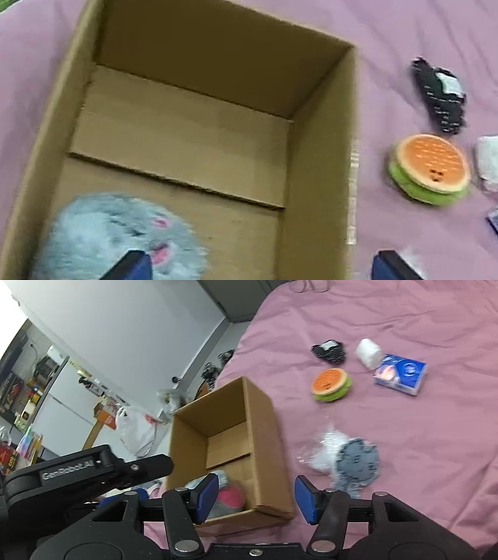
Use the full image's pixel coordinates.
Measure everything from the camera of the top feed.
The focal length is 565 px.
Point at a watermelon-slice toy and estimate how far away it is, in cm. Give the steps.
Location: (429, 169)
Endpoints: (420, 202), (438, 136)
Size in the image = √((438 - 420)² + (202 - 136)²) = 68 px
Physical size ≈ 5.2 cm
Distance = focal length · physical size / size in the image = 565 · 5.2 / 68 = 43.2 cm
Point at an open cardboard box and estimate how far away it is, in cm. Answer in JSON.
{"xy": [320, 153], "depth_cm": 33.5}
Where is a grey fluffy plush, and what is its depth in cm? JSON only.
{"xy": [111, 237], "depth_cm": 24.5}
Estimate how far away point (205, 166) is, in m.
0.361
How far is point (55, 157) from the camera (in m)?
0.289
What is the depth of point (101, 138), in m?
0.343
